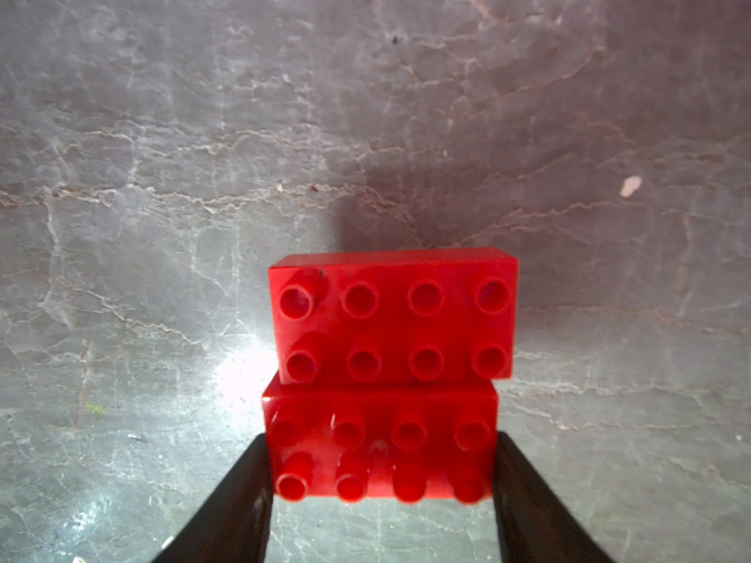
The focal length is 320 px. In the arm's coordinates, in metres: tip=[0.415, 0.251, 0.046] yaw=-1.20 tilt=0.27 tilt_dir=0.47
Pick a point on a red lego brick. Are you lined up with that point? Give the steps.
Red lego brick: at (403, 316)
Spot straight below the gripper: (385, 454)
Error right in the image ≈ 0.005 m
Error up in the image ≈ 0.042 m
Image right, in the arm's axes = (cos(yaw), sin(yaw)) = (cos(-1.20), sin(-1.20)) = (0.362, -0.932)
Image up, in the arm's axes = (-sin(yaw), cos(yaw)) = (0.932, 0.362)
Move = error right × image right + error up × image up = 0.005 × (0.362, -0.932) + 0.042 × (0.932, 0.362) = (0.041, 0.011) m
Target = tip + move = (0.415, 0.251) + (0.041, 0.011) = (0.456, 0.262) m
Distance to move = √(0.041² + 0.011²) = 0.042 m
Lined up (within 0.02 m)? 0.042 ≥ 0.02, so no
